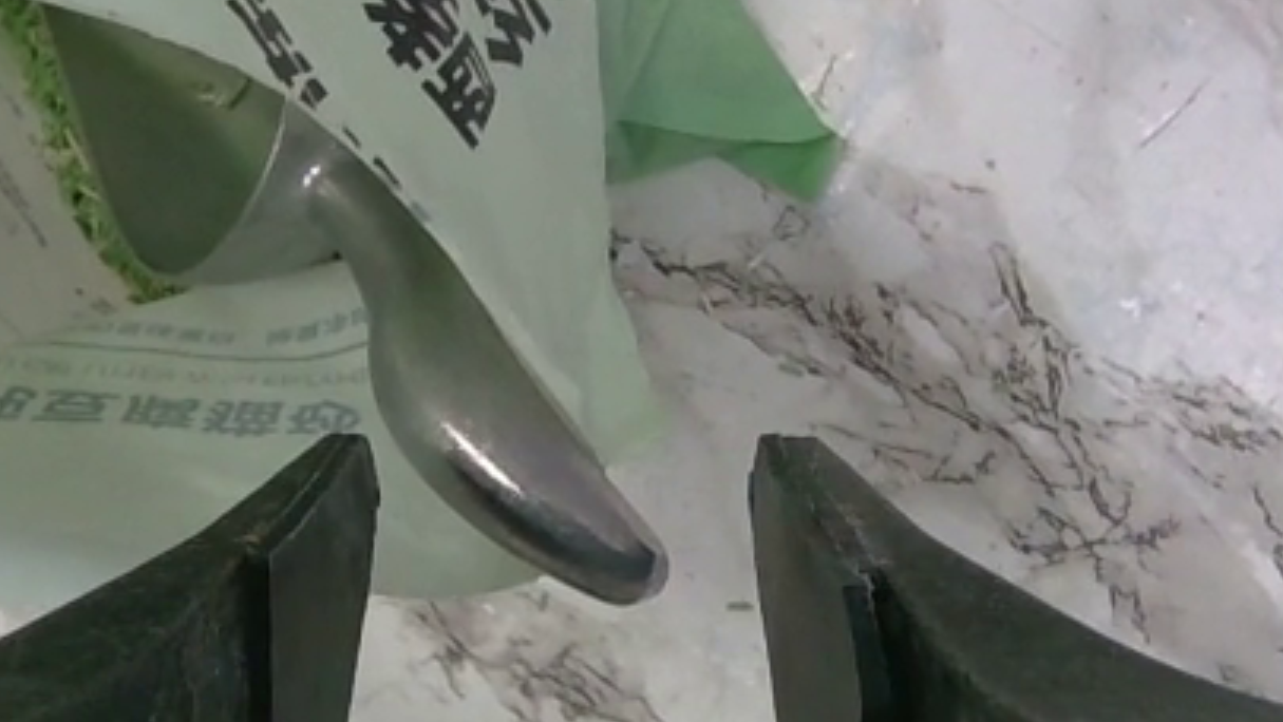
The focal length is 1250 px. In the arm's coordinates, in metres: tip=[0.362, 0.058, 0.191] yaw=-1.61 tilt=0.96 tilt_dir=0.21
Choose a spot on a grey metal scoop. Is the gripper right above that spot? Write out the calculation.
Grey metal scoop: pixel (492, 441)
Spot straight below the gripper: (595, 449)
Error right in the picture ≈ -0.011 m
Error up in the picture ≈ 0.002 m
Picture right, in the arm's axes = (cos(yaw), sin(yaw)) = (cos(-1.61), sin(-1.61)) = (-0.039, -0.999)
Picture up, in the arm's axes = (-sin(yaw), cos(yaw)) = (0.999, -0.039)
Move = error right × picture right + error up × picture up = -0.011 × (-0.039, -0.999) + 0.002 × (0.999, -0.039) = (0.002, 0.011) m
Target = tip + move = (0.362, 0.058) + (0.002, 0.011) = (0.364, 0.069) m
Length of the move = √(0.002² + 0.011²) = 0.011 m
Lined up (within 0.02 m)? 0.011 < 0.02, so yes
